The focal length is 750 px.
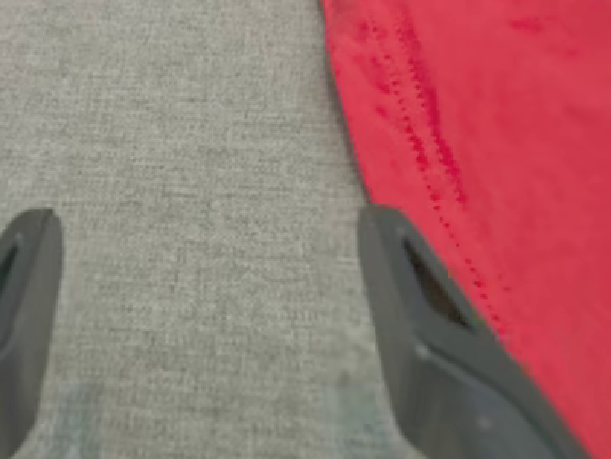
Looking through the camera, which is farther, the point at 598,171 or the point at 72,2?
the point at 72,2

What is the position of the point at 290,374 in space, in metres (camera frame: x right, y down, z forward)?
(-0.003, 0.025, 0.135)

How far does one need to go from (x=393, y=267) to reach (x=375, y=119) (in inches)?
3.03

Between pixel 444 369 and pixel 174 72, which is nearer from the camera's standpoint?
pixel 444 369

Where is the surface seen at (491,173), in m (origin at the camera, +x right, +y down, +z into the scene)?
(0.038, -0.012, 0.156)

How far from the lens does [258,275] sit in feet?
0.477

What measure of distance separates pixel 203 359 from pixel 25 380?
0.172 ft

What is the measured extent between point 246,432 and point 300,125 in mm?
72

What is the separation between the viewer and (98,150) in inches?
6.31

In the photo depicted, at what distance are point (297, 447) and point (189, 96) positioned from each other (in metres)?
0.085

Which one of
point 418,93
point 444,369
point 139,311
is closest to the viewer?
point 444,369

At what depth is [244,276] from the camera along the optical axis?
0.145 meters

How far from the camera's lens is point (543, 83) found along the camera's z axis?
0.172m

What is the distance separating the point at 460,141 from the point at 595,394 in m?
0.056

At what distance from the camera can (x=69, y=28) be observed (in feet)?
0.608

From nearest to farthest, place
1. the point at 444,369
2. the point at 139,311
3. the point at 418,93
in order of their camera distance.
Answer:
1. the point at 444,369
2. the point at 139,311
3. the point at 418,93

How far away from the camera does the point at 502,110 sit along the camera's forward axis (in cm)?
16.5

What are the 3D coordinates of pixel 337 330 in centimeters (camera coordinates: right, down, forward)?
(0.6, 1.8, 14.0)

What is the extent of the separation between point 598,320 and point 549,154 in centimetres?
3.8

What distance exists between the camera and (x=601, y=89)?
176 millimetres

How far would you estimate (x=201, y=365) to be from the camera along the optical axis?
0.134m

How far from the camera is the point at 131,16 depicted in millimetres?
190
